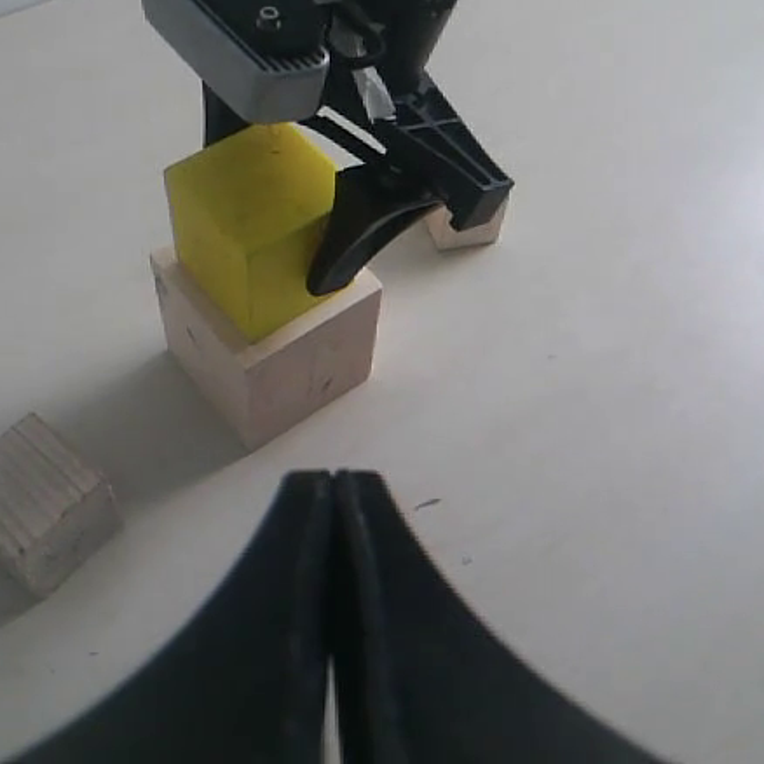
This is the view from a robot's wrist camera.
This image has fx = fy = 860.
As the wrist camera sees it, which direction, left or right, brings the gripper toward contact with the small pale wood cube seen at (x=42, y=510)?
left

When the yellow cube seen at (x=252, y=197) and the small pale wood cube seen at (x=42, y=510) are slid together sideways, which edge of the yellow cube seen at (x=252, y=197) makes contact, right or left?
left

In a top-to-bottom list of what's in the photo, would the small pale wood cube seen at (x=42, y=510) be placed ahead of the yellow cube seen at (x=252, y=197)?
no

